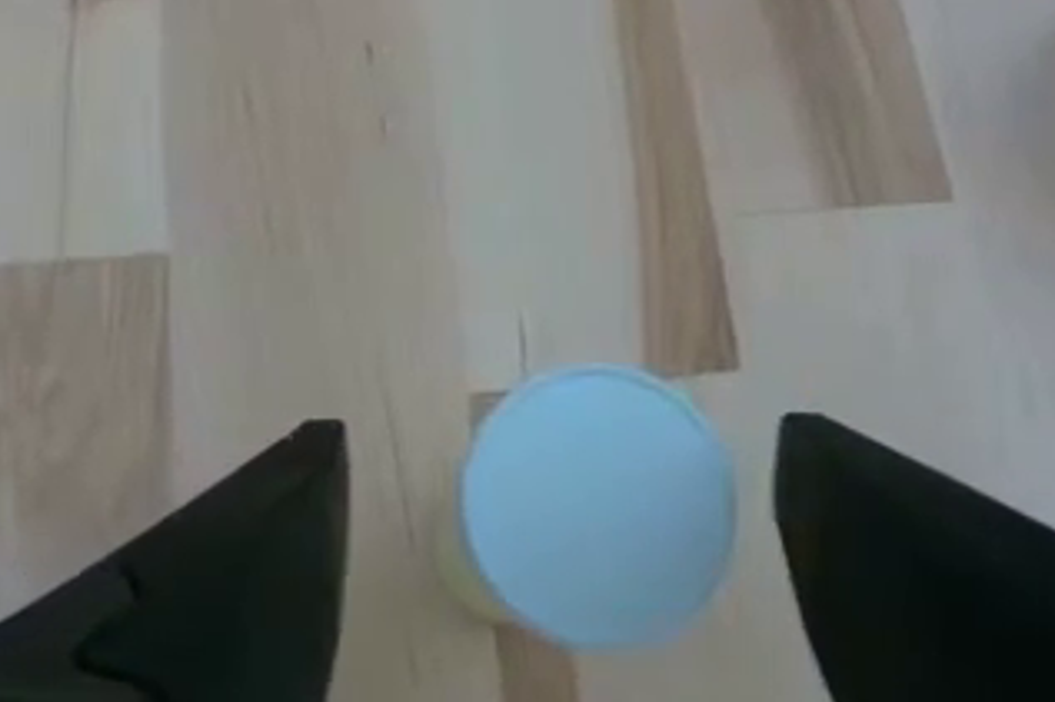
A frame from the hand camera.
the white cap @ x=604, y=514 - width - 25 mm.
